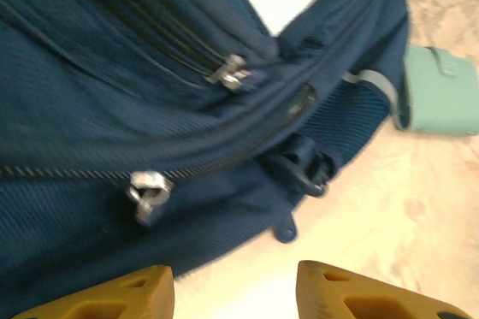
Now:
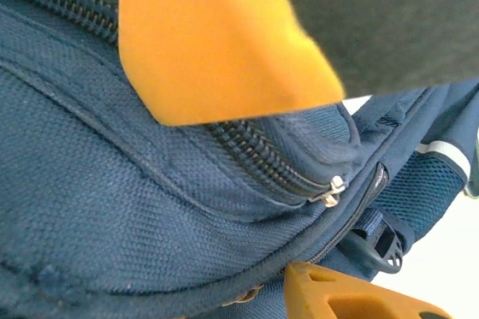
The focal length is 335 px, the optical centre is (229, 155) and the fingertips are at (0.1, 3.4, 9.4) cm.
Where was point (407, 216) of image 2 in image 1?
[336, 141]
